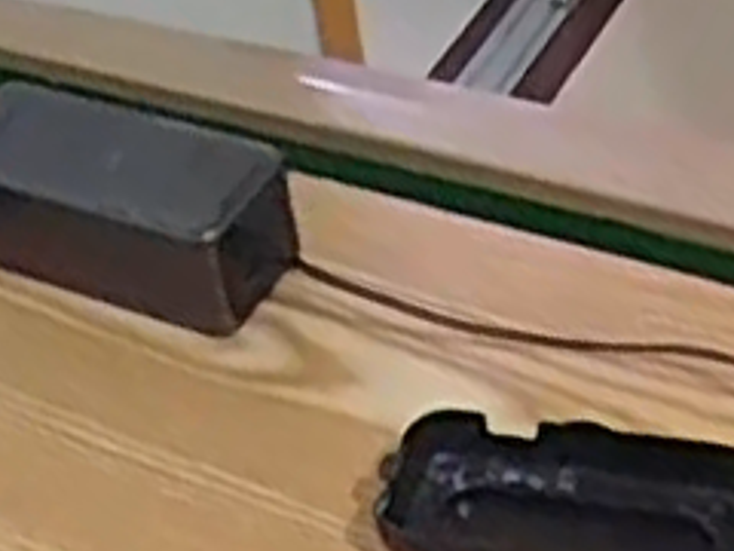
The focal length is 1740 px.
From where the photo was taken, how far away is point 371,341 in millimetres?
609

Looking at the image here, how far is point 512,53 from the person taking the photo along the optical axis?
214.8 cm

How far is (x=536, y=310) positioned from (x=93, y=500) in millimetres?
163

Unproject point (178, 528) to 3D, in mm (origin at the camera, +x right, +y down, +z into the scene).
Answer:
(-59, 79, 557)

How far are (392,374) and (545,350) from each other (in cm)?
5.2

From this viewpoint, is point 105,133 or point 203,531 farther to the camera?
point 105,133

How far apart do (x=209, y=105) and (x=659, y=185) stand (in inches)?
7.63

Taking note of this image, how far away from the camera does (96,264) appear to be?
63.3 cm

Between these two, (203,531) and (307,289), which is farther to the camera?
(307,289)

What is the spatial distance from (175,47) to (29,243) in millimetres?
167

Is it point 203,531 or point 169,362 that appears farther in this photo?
point 169,362

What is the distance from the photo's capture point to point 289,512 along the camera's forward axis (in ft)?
1.824

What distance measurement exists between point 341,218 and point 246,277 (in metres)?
0.060

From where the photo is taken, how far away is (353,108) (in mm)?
745

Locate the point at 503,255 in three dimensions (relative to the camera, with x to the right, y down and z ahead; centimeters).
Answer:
(4.9, -0.7, 63.3)

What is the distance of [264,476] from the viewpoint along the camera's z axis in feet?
1.867

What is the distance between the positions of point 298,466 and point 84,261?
0.404ft

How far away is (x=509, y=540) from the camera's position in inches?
20.99

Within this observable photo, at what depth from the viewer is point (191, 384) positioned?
60.4 centimetres

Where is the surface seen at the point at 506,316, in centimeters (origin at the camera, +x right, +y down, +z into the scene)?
(4.8, 1.4, 60.7)

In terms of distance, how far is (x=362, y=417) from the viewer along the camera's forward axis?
1.922 ft
